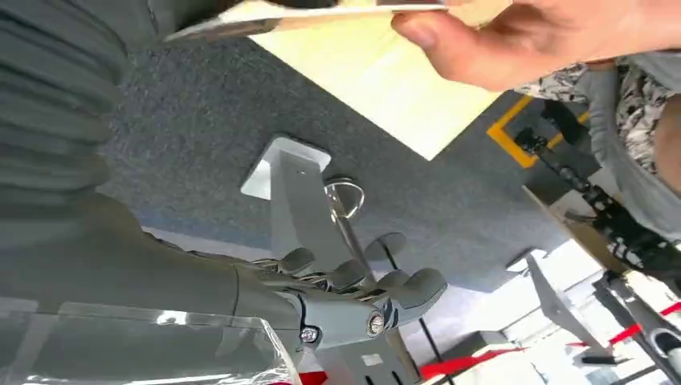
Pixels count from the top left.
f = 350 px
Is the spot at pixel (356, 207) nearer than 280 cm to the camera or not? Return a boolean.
true

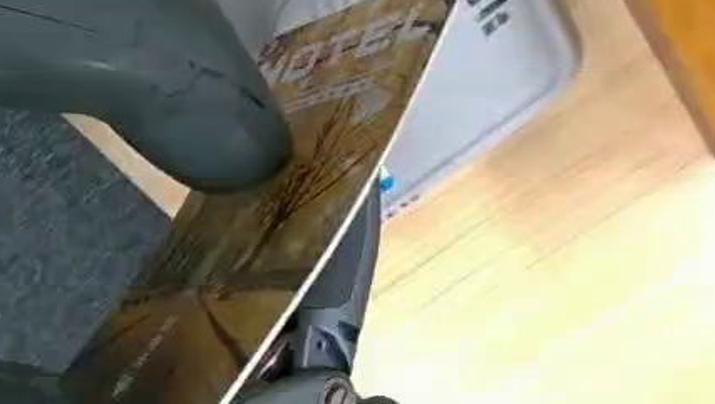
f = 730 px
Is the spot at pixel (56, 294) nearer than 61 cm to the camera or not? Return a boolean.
false

